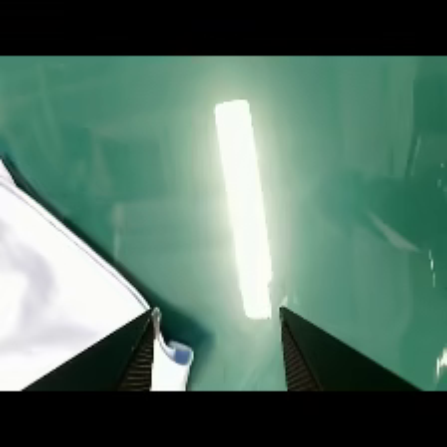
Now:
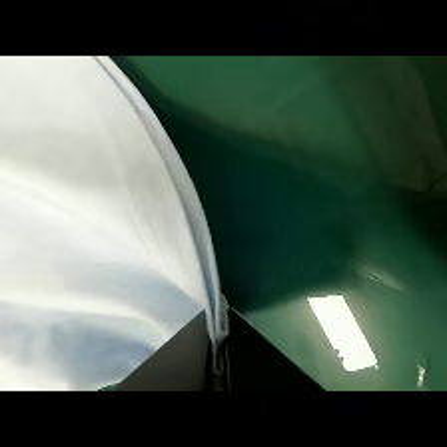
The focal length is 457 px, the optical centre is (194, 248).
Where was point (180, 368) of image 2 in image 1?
on the gripper
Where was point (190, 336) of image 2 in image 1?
on the gripper
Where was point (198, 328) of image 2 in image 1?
on the gripper
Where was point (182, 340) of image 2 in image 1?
on the gripper
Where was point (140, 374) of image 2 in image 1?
on the gripper
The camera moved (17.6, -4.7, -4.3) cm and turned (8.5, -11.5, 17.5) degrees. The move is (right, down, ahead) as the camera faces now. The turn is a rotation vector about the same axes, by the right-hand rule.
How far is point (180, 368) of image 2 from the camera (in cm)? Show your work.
Match in image 1: it moves with the camera, so can't triangulate
Depth ≈ 11.6 cm
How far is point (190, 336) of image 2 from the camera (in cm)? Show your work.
Match in image 1: it moves with the camera, so can't triangulate
Depth ≈ 13.7 cm
